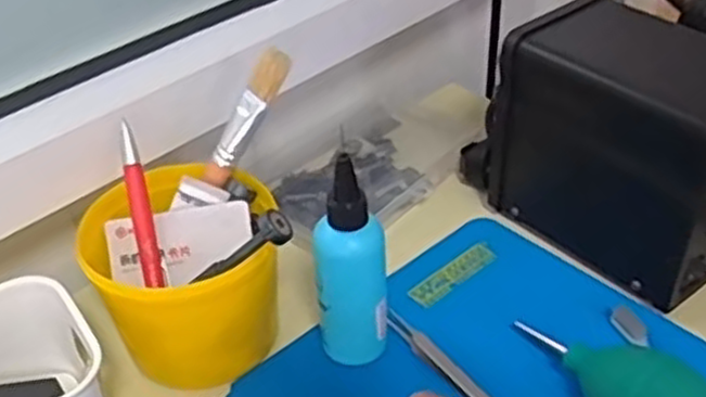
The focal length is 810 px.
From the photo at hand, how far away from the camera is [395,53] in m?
0.703

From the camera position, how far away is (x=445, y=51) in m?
0.725

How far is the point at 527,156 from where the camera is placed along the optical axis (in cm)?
53.1

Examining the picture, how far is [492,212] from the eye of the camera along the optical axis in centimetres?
58.6

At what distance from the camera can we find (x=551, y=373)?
18.39 inches

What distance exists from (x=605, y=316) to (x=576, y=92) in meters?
0.138

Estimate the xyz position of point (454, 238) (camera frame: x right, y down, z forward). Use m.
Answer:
(0.073, 0.029, 0.579)

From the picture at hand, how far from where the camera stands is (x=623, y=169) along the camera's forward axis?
0.477 m

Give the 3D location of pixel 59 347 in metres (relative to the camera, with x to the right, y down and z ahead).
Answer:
(-0.171, 0.087, 0.467)

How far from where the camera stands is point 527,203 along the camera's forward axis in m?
0.552

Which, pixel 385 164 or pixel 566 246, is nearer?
pixel 566 246

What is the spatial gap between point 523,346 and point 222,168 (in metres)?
0.207

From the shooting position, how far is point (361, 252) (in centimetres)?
43.9

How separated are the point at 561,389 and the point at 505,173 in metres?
0.159

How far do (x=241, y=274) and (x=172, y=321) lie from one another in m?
0.044

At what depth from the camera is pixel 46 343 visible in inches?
18.32

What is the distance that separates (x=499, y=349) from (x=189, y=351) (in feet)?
0.600

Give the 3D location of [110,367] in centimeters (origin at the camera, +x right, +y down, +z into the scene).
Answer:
(-14.6, 10.2, 48.2)

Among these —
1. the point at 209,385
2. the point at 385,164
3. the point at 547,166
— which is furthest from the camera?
the point at 385,164

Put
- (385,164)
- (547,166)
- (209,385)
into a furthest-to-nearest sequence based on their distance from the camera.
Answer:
(385,164) → (547,166) → (209,385)

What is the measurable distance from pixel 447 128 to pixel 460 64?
0.086 metres

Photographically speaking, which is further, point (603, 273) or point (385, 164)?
point (385, 164)
